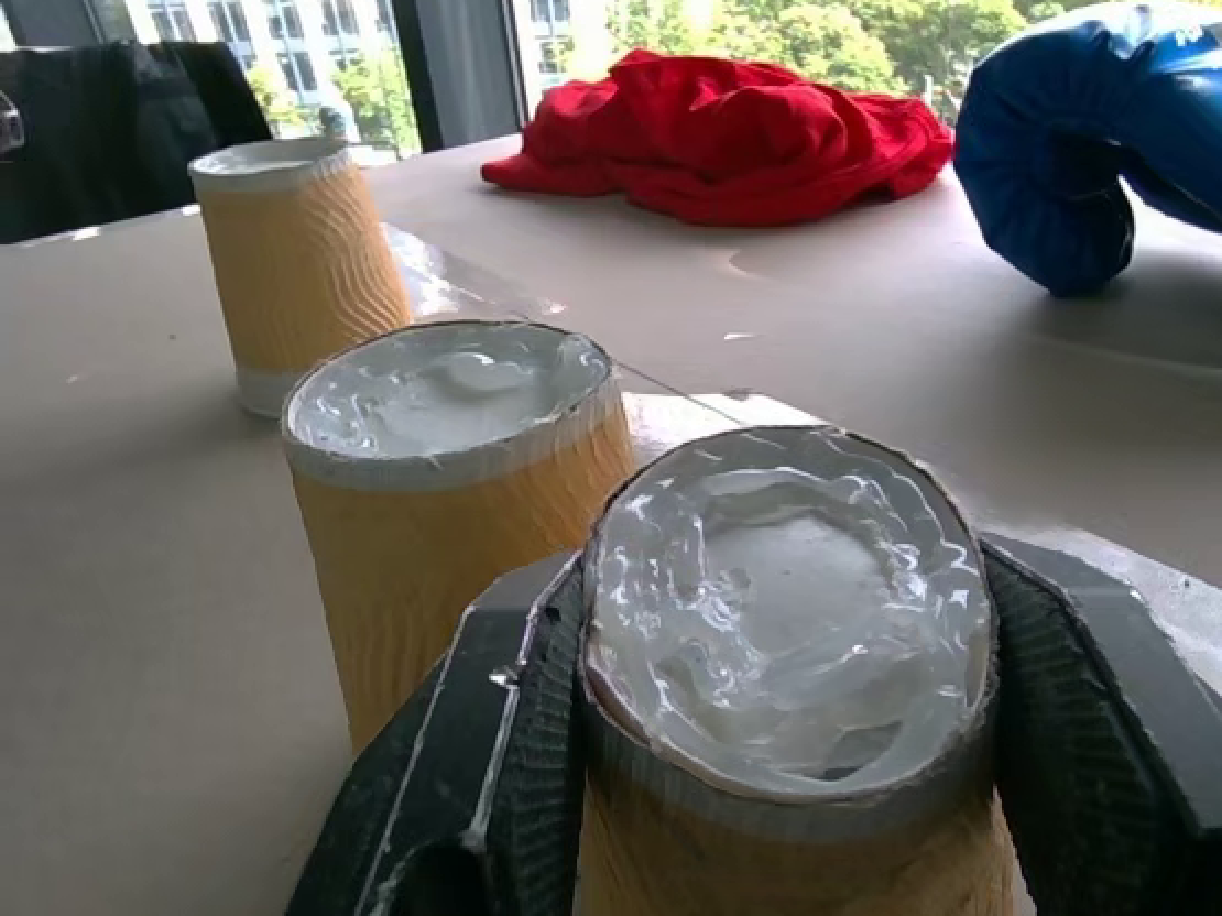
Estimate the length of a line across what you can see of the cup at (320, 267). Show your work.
Physical size ≈ 5.7 cm
Opposite edges: (218, 290), (390, 252)
Apparent size = sqrt((390 - 218)^2 + (290 - 252)^2) = 176 px
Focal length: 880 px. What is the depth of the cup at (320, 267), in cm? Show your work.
Depth = focal length * physical size / apparent size = 880 * 5.7 / 176 = 28.5 cm
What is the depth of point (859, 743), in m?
0.077
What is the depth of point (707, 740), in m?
0.078
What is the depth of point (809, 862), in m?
0.076
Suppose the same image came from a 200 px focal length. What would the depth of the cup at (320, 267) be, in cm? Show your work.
Depth = focal length * physical size / apparent size = 200 * 5.7 / 176 = 6.5 cm
